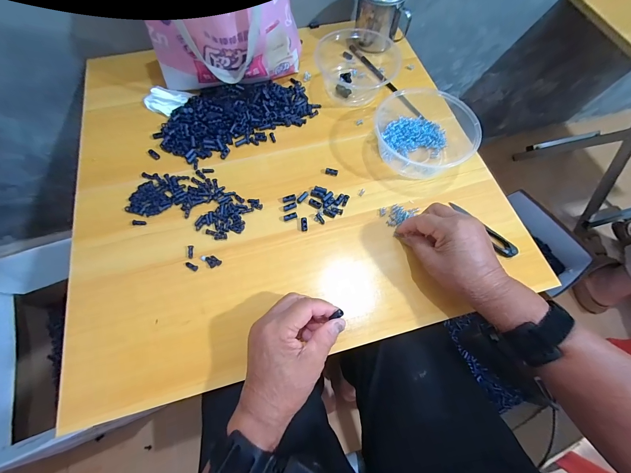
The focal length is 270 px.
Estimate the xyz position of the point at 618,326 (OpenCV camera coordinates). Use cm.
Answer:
(89.4, 26.6, 80.5)

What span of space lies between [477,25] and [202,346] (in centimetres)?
84.7

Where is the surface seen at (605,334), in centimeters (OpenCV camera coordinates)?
(86.6, 29.3, 81.6)

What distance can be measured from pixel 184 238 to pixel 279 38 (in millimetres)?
328

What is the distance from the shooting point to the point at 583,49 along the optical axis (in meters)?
0.776

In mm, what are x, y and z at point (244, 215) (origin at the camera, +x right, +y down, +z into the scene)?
(-99, -29, 379)

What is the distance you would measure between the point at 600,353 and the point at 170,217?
48.6cm

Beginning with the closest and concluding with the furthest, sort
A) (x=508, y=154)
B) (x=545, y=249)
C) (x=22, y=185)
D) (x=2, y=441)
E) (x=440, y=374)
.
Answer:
(x=440, y=374), (x=2, y=441), (x=22, y=185), (x=545, y=249), (x=508, y=154)

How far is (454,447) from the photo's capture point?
1.002ft

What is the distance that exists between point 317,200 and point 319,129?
5.24 inches

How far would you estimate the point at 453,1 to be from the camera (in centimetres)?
58.4

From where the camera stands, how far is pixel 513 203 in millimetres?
890

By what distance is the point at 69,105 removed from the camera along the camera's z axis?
590mm

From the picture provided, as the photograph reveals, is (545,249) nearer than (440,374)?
No

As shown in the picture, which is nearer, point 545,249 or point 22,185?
point 22,185

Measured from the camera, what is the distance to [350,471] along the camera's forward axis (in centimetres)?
33.6

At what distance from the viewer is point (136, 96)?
469 mm

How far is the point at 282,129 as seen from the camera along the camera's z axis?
0.443 meters

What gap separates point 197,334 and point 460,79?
87.4cm

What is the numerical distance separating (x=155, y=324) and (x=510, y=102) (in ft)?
3.673

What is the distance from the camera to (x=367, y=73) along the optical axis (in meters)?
0.489

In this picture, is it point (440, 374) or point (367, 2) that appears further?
point (367, 2)

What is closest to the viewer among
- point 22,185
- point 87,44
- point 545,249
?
point 87,44
